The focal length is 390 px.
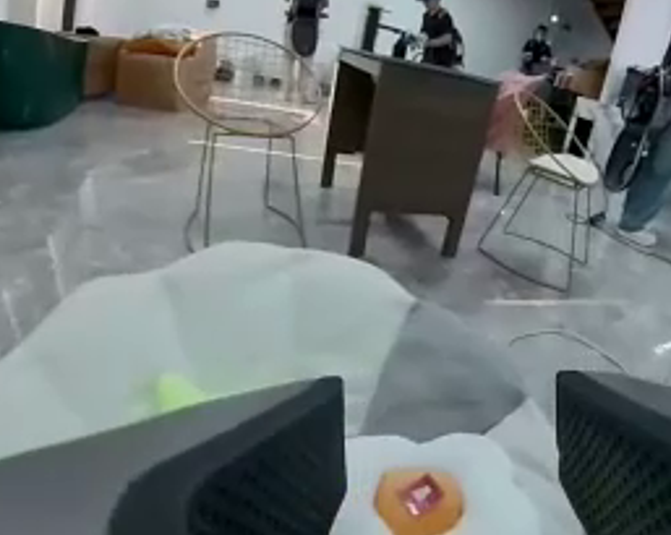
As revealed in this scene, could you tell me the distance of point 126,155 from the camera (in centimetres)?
215.8

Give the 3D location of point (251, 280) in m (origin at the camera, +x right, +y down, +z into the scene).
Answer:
(-0.162, 0.027, 0.799)

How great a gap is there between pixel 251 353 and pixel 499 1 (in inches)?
222.31

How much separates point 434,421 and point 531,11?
5804mm

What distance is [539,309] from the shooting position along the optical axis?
1.319 meters

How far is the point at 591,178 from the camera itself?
1336 millimetres

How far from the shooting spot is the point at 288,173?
89.14 inches

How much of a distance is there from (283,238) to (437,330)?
97.3cm

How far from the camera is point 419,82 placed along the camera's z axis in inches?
46.53

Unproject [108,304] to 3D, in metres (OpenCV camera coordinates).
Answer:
(-0.389, 0.071, 0.679)

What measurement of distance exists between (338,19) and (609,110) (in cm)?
358.9

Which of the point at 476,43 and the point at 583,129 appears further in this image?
the point at 476,43

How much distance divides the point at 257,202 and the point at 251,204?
44mm

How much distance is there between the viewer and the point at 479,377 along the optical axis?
66.9 centimetres

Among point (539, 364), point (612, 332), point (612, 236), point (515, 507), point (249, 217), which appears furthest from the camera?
point (612, 236)

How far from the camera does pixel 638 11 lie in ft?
9.467

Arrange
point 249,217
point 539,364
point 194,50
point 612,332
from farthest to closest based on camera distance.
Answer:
point 194,50, point 249,217, point 612,332, point 539,364

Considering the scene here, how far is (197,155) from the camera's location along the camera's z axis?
2.308 meters

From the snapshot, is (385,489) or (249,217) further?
(249,217)

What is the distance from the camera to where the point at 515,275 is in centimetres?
151.9

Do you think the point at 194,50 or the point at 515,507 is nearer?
the point at 515,507

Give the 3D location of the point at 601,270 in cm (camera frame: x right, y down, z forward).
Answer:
(125.9, 5.8, 161.5)

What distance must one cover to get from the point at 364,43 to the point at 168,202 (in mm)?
1083
